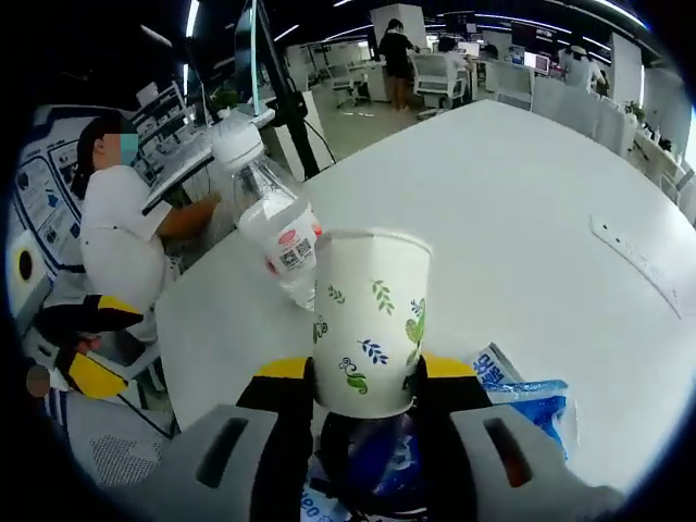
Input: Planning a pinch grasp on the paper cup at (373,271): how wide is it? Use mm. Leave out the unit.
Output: 49
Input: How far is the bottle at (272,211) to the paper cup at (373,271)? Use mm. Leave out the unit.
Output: 84
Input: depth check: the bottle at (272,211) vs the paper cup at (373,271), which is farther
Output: bottle
